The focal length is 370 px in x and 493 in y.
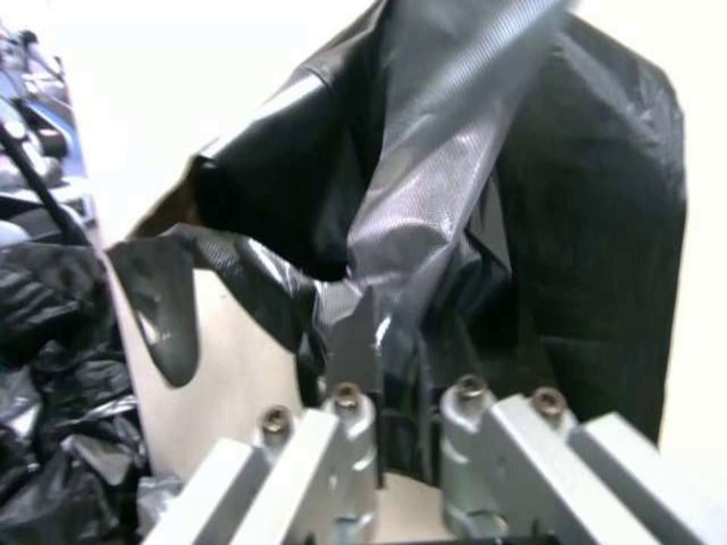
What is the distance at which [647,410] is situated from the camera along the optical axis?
0.905 feet

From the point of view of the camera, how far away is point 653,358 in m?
0.264

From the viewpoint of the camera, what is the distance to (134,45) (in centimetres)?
46.1

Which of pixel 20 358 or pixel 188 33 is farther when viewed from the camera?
pixel 20 358

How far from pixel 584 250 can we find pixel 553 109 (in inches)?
3.04

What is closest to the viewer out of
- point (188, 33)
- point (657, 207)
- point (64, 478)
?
point (657, 207)

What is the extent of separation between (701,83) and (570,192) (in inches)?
3.91

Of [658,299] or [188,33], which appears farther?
[188,33]

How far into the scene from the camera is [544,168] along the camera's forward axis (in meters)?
0.256

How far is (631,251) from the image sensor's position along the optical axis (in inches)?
9.72

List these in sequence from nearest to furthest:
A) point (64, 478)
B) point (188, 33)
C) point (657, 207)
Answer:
point (657, 207), point (188, 33), point (64, 478)

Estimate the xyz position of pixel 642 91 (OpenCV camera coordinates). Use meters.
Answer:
(0.178, -0.088, 0.231)

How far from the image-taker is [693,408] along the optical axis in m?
0.303

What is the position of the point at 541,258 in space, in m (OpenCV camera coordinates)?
(0.132, -0.010, 0.272)

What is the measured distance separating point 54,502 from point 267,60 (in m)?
0.595

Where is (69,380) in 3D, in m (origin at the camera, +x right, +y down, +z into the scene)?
(-0.539, 0.145, 0.673)

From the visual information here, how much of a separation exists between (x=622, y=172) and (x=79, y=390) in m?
0.833

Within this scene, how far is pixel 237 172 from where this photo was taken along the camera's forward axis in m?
0.178

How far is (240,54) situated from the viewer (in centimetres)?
39.2

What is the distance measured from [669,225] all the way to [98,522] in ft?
2.427

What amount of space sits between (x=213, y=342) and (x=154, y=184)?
187mm

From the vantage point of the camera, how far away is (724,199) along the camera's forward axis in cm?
25.6

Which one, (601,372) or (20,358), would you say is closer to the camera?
(601,372)
